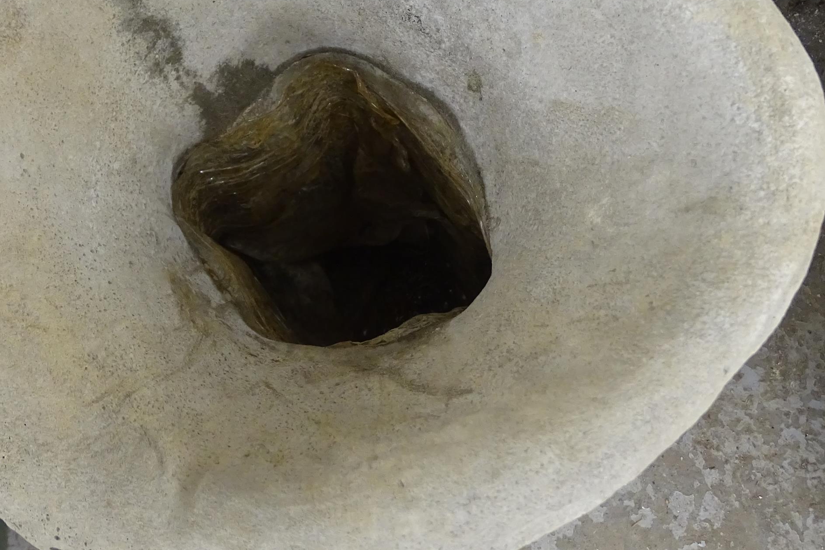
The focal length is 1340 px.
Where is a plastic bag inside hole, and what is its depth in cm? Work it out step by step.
Position in the image: (337, 208)
Edges: (177, 168), (486, 243)
Size in the image = sqrt((486 - 177)^2 + (243 - 168)^2) = 318 px
True size: about 16.7 cm
Distance = focal length * true size / size in the image = 1340 * 16.7 / 318 = 70.4 cm
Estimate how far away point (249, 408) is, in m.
0.546
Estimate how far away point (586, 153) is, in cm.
53.7
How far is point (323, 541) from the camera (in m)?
0.503
